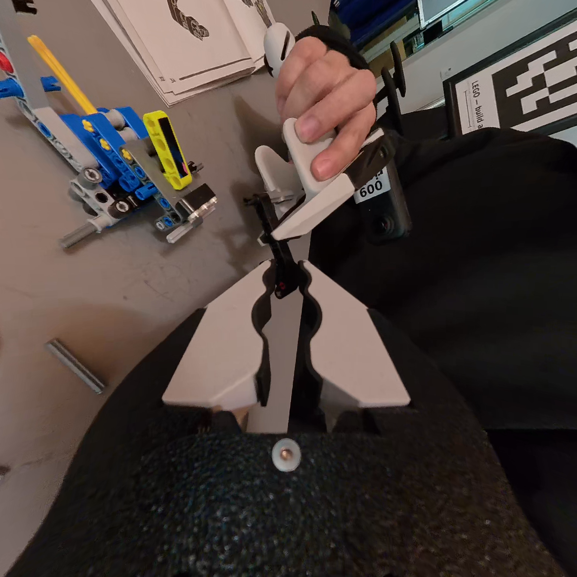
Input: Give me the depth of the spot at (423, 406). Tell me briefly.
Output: Somewhere near 2.5 inches.
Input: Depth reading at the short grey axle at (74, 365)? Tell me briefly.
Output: 4.3 inches, roughly.
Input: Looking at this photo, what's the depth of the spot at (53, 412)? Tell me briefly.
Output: Around 4.1 inches.
